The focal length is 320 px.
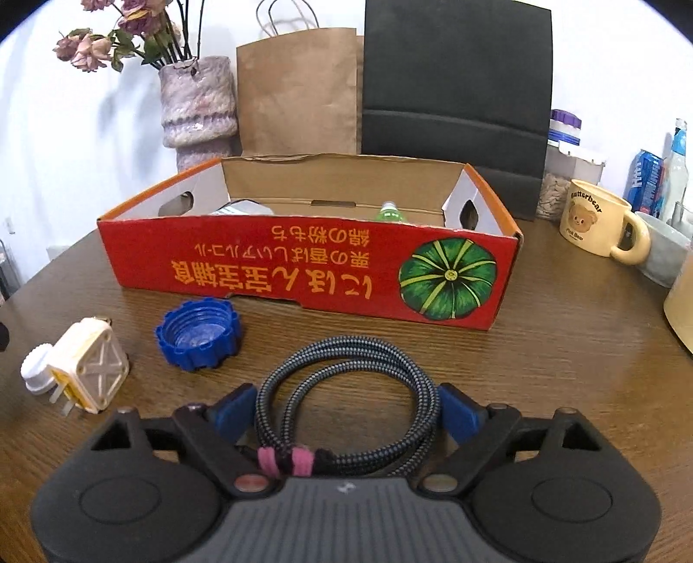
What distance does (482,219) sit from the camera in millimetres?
231

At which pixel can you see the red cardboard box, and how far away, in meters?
(302, 277), 0.205 meters

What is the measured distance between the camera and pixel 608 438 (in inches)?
5.07

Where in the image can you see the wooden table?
[563,354]

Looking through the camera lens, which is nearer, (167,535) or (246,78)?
(167,535)

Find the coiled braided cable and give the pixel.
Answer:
[351,381]

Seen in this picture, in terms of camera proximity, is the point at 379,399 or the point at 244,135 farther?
the point at 244,135

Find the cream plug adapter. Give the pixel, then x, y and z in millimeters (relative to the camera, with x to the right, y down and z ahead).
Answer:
[88, 366], at (-144, 30, 133)

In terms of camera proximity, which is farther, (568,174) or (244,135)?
(244,135)

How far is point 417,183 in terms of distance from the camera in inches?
14.28

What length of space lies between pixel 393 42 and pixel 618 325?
407mm

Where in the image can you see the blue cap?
(198, 333)

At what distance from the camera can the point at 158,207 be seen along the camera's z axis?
0.287 m

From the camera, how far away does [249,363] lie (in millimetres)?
183

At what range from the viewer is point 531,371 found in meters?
0.175

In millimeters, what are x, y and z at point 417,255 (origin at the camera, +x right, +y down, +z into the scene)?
(40, -33, 179)

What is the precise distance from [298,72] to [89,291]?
0.408 meters

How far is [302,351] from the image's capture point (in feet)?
0.587

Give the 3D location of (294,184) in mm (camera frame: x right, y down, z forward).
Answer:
(-71, -168, 394)

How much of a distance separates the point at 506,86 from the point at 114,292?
0.505 meters

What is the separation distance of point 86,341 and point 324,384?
141mm

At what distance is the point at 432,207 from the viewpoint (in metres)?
0.377
